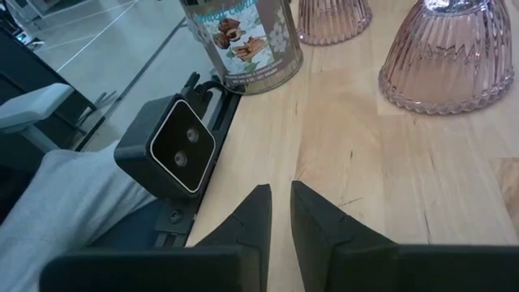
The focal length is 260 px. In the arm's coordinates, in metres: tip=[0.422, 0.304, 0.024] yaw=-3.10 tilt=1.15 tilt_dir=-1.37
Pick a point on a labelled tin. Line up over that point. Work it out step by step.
Labelled tin: at (244, 36)
Where the gripper would land: (300, 229)
Offset right in the image ≈ -0.015 m
Offset up in the image ≈ 0.123 m
Image right, in the arm's axes = (cos(yaw), sin(yaw)) = (cos(-3.10), sin(-3.10)) = (-0.999, -0.042)
Image up, in the arm's axes = (-sin(yaw), cos(yaw)) = (0.042, -0.999)
Move = offset right × image right + offset up × image up = -0.015 × (-0.999, -0.042) + 0.123 × (0.042, -0.999) = (0.020, -0.122) m
New position = tip + move = (0.422, 0.304) + (0.020, -0.122) = (0.442, 0.182) m
Distance to move = √(0.020² + (-0.122)²) = 0.124 m
Lined up already (within 0.02 m)? 0.124 ≥ 0.02, so no
